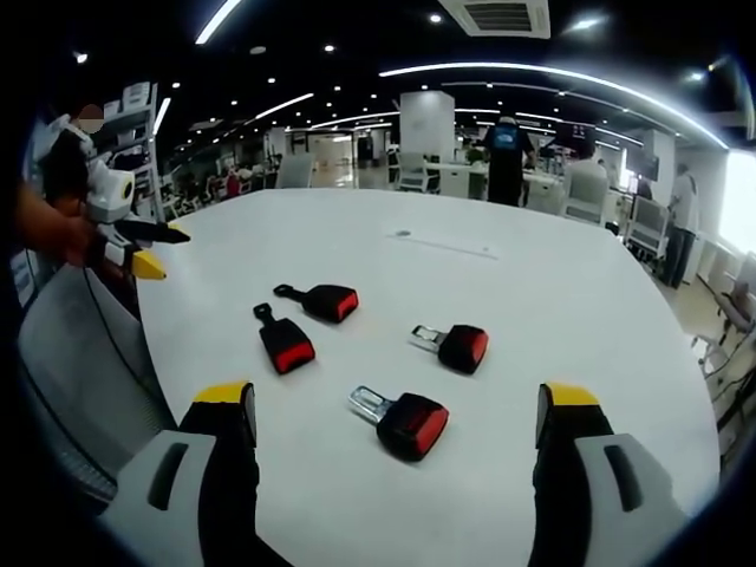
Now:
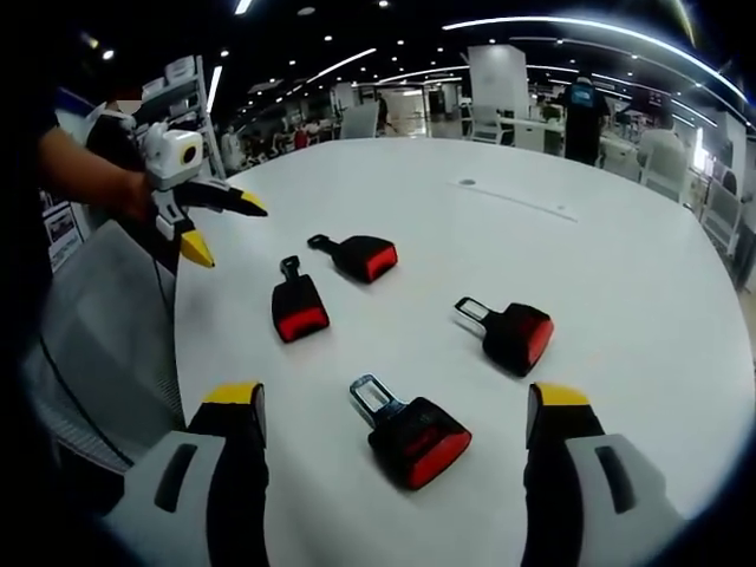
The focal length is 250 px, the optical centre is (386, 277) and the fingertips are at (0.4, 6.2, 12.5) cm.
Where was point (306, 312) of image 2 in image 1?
[296, 347]
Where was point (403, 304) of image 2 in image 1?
[370, 336]
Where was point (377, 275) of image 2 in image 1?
[344, 316]
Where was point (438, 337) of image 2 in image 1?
[402, 355]
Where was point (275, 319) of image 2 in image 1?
[271, 355]
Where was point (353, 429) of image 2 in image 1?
[355, 428]
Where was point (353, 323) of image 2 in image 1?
[333, 354]
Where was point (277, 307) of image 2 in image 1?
[269, 346]
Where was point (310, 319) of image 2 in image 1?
[299, 353]
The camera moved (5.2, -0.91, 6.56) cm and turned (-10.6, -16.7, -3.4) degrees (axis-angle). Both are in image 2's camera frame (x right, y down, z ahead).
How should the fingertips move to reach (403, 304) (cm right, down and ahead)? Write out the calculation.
In image 1: (370, 336)
Lens distortion: small
Corrected for the turn = (370, 336) rotated by (10.6, 16.7, 3.4) degrees = (441, 290)
Parallax in x = 441 - 403 = 38 px
Pixels from centre = 441 - 386 = 55 px
Depth = (focal length * move right - pixels from centre * move ahead) / parallax = (250 * 5.2 - 55 * 6.56) / 38 = (1300 - 360.8) / 38 = 939.2 / 38 = 24.7 cm
Right of the camera = (x - centre x) * depth / focal length = (403 - 386) * 24.7 / 250 = 1.7 cm
Down from the camera = (y - centre y) * depth / focal length = (304 - 277) * 24.7 / 250 = 2.7 cm
Offset = (right, down, depth) - fingertips = (1.7, 2.7, 24.7) - (0.4, 6.2, 12.5) = (1.3, -3.5, 12.2) cm
If I closed now, would that point be between the fingertips? no
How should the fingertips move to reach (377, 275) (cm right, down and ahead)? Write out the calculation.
In image 1: (344, 316)
Lens distortion: small
Corrected for the turn = (344, 316) rotated by (10.6, 16.7, 3.4) degrees = (417, 269)
Parallax in x = 417 - 377 = 40 px
Pixels from centre = 417 - 386 = 31 px
Depth = (focal length * move right - pixels from centre * move ahead) / parallax = (250 * 5.2 - 31 * 6.56) / 40 = (1300 - 203.36) / 40 = 1096.64 / 40 = 27.4 cm
Right of the camera = (x - centre x) * depth / focal length = (377 - 386) * 27.4 / 250 = -1.0 cm
Down from the camera = (y - centre y) * depth / focal length = (275 - 277) * 27.4 / 250 = -0.2 cm
Offset = (right, down, depth) - fingertips = (-1.0, -0.2, 27.4) - (0.4, 6.2, 12.5) = (-1.4, -6.4, 14.9) cm
If I closed now, would that point be between the fingertips? no
